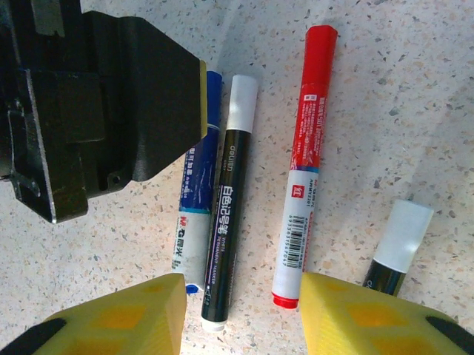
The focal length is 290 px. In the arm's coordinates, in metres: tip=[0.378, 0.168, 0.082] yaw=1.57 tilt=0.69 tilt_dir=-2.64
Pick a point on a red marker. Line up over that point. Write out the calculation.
Red marker: pixel (295, 234)
Spot straight below the gripper: (284, 263)
Gap right in the image ≈ 0.006 m
Gap up in the image ≈ 0.014 m
Image right, in the arm's axes = (cos(yaw), sin(yaw)) = (cos(1.57), sin(1.57)) = (0.001, 1.000)
Image up, in the arm's axes = (-sin(yaw), cos(yaw)) = (-1.000, 0.001)
Move = gap right · image right + gap up · image up = 0.006 · (0.001, 1.000) + 0.014 · (-1.000, 0.001) = (-0.014, 0.006) m
Goal = tip + move = (0.378, 0.168) + (-0.014, 0.006) = (0.364, 0.174) m
Length of the move = √((-0.014)² + 0.006²) = 0.015 m
Lined up already (within 0.02 m)? 0.015 < 0.02, so yes
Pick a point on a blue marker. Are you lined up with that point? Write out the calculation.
Blue marker: pixel (193, 228)
Spot straight below the gripper: (284, 263)
Gap right in the image ≈ -0.053 m
Gap up in the image ≈ 0.017 m
Image right, in the arm's axes = (cos(yaw), sin(yaw)) = (cos(1.57), sin(1.57)) = (0.001, 1.000)
Image up, in the arm's axes = (-sin(yaw), cos(yaw)) = (-1.000, 0.001)
Move = gap right · image right + gap up · image up = -0.053 · (0.001, 1.000) + 0.017 · (-1.000, 0.001) = (-0.017, -0.053) m
Goal = tip + move = (0.378, 0.168) + (-0.017, -0.053) = (0.361, 0.115) m
Length of the move = √((-0.017)² + (-0.053)²) = 0.056 m
Lined up (within 0.02 m)? 0.056 ≥ 0.02, so no
